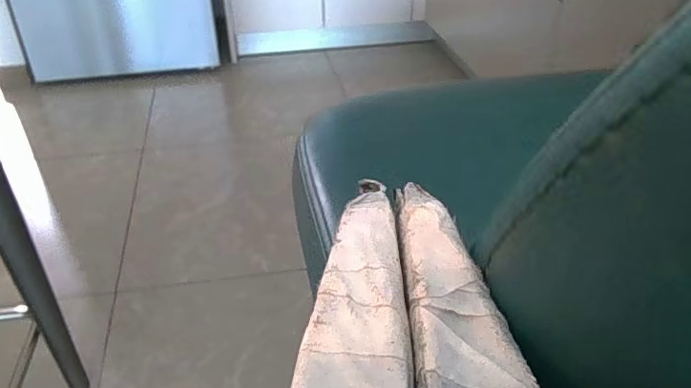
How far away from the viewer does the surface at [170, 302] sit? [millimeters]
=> 1176
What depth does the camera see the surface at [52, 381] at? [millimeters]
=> 1011
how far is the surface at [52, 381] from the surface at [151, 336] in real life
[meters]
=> 0.18
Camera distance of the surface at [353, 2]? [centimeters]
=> 224
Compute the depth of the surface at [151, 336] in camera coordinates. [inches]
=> 43
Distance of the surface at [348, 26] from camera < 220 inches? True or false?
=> true
